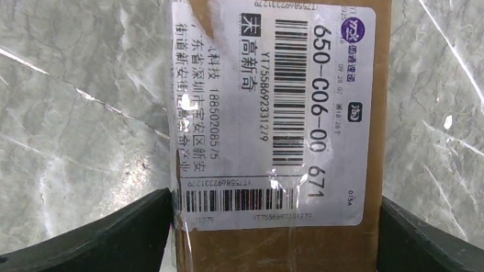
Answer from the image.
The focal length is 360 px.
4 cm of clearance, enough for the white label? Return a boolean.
False
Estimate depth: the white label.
~11.5 cm.
